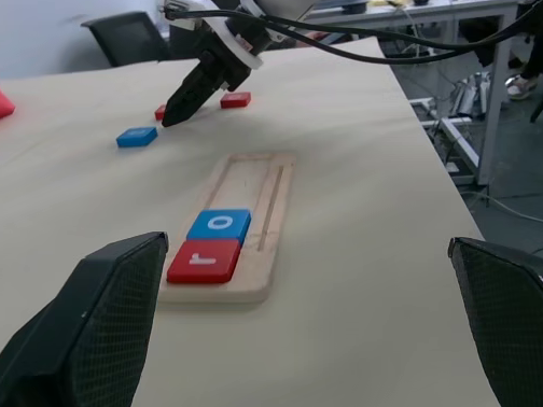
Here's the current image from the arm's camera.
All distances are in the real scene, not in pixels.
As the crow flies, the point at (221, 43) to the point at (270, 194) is 20.0 cm.
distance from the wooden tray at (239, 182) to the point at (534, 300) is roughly 25.4 cm
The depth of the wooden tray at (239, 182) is 31.2 cm.
